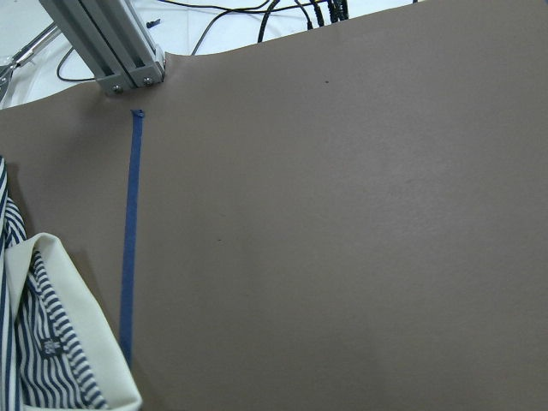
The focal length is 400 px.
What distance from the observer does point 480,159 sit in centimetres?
29.5

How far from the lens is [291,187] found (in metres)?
0.316

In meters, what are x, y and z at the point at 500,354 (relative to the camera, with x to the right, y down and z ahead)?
(0.131, 0.088, 0.230)

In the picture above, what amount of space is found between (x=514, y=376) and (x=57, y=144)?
0.422 m

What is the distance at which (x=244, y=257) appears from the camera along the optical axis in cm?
29.4

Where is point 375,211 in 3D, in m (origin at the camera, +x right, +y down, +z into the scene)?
(0.074, 0.006, 0.291)

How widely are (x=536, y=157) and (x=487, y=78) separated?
85 millimetres

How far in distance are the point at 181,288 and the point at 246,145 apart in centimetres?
13.3

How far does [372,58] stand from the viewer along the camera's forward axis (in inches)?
14.46

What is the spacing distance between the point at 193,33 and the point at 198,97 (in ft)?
0.932

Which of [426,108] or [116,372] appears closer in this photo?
[116,372]

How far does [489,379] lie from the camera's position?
22.5 cm

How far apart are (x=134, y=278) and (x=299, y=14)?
460mm

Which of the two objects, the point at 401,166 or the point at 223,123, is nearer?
the point at 401,166

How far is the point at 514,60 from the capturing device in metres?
0.335

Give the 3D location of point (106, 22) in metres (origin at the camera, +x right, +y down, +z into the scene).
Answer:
(-0.146, -0.157, 0.342)

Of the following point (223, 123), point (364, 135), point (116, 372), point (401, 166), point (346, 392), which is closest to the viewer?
point (346, 392)

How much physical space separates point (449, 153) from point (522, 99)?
0.257 feet

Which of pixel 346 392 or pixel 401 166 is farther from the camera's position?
pixel 401 166

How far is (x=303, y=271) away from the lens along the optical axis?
0.279 metres

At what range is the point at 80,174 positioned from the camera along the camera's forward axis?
14.49 inches

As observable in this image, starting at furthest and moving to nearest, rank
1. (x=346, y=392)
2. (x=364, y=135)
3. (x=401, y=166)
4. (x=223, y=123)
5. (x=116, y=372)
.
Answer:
1. (x=223, y=123)
2. (x=364, y=135)
3. (x=401, y=166)
4. (x=116, y=372)
5. (x=346, y=392)

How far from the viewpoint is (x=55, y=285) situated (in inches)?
11.88
